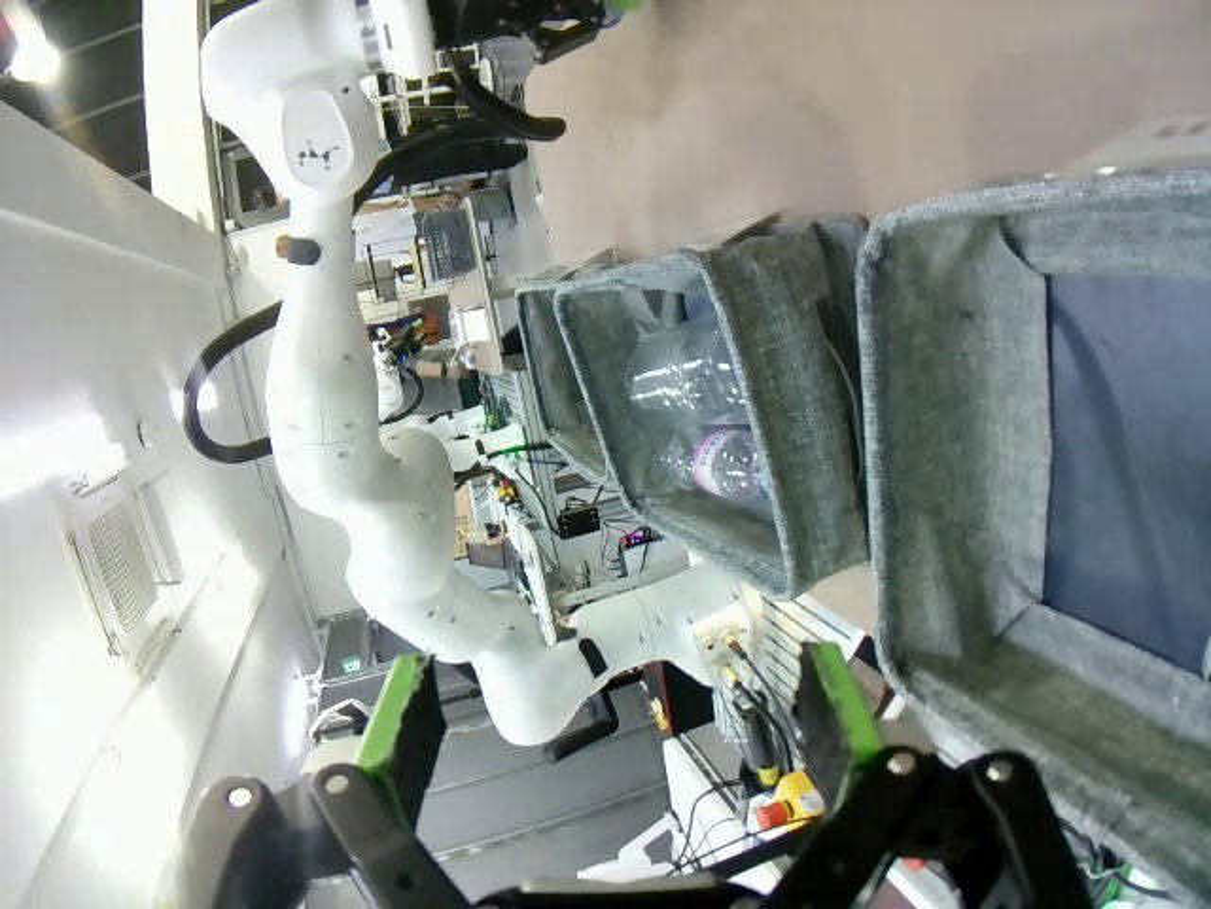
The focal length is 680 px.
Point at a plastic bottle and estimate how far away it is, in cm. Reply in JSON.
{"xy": [684, 377], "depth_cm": 53.1}
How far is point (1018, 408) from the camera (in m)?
0.279
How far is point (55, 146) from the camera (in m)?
2.238
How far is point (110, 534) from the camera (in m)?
2.491
